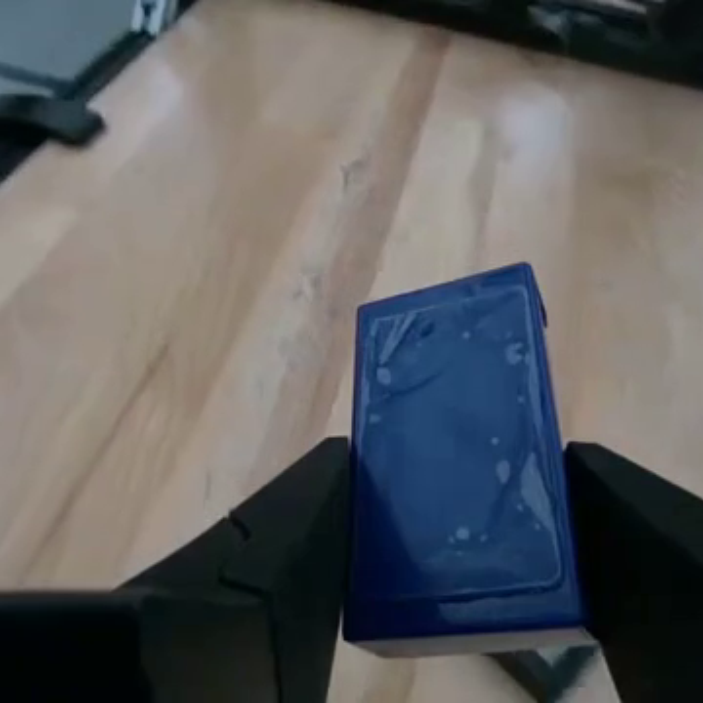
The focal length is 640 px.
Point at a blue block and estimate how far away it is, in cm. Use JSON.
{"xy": [461, 586], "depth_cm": 8.5}
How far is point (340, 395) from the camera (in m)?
0.249
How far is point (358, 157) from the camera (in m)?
0.355
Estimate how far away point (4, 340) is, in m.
0.243
